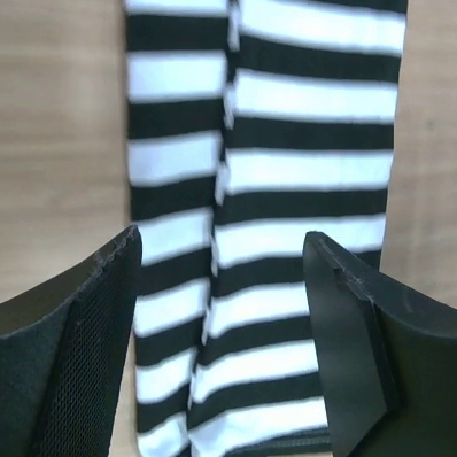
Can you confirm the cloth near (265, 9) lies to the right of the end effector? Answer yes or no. Yes.
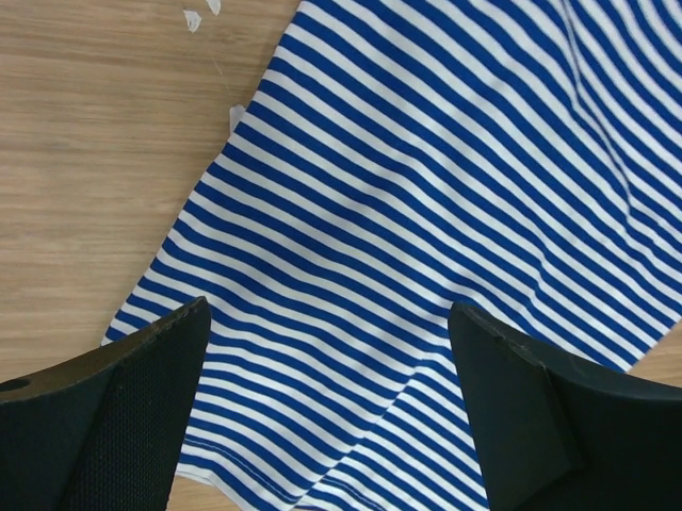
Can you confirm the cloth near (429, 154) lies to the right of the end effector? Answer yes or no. Yes.
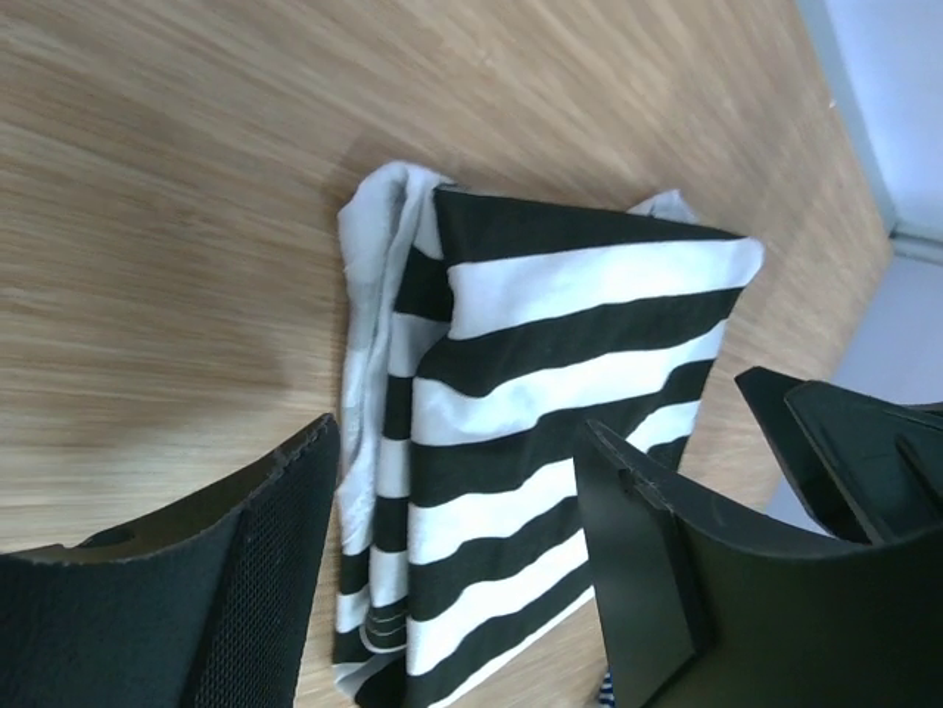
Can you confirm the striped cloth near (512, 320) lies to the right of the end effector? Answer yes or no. Yes.
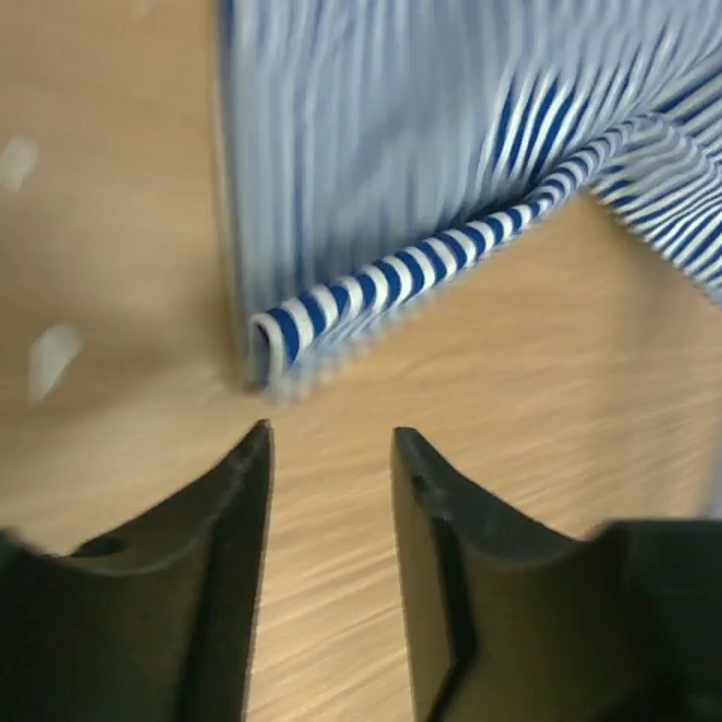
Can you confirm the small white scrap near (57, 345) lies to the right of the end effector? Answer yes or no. No.
